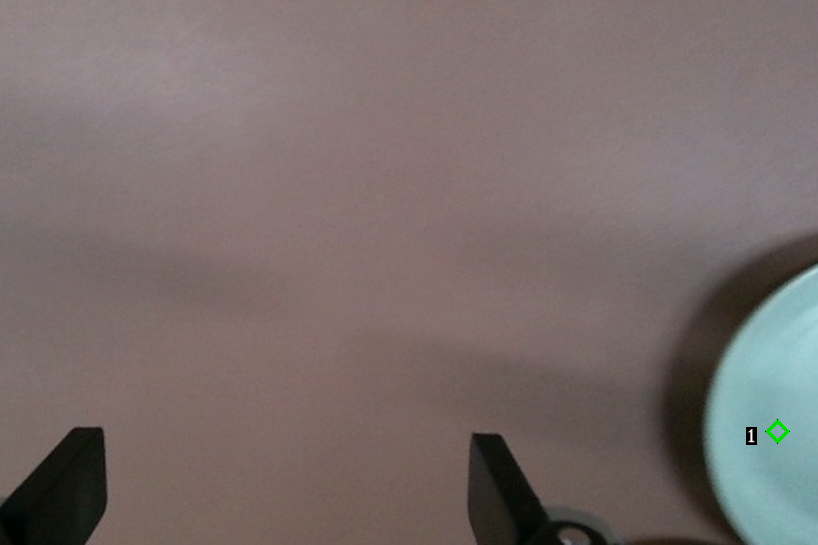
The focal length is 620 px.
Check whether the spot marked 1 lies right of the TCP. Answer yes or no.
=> Yes.
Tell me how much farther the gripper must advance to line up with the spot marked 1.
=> 0.161 meters.
